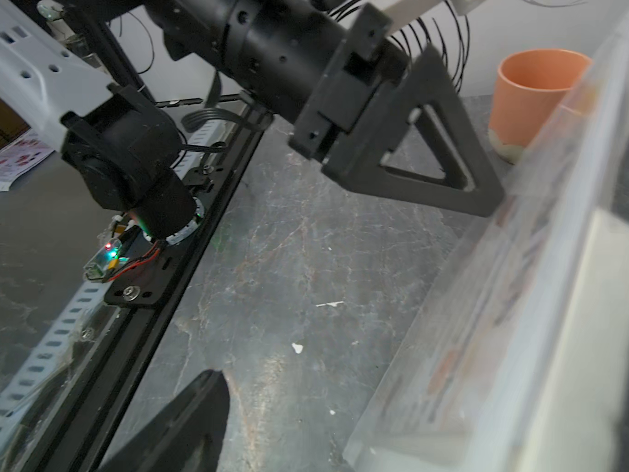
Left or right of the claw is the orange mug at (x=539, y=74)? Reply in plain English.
To center on the orange mug, the arm must translate right.
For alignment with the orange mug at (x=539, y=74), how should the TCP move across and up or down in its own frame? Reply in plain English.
To center the orange mug at (x=539, y=74) on the tool axis, the gripper moves 20.7 cm to the right and 5.7 cm up.
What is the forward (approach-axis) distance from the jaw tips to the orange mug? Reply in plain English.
Only counting the approach direction, the orange mug is forward of the fingertip plane by 30.9 cm.
